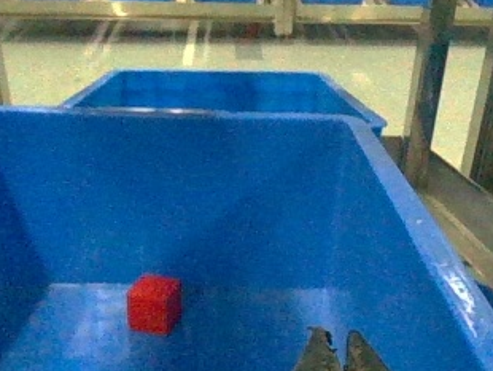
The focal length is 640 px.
* **required jaw opening for the block:** 45 mm
* **estimated depth of the block:** 524 mm
* **sensor-to-crate distance:** 276 mm
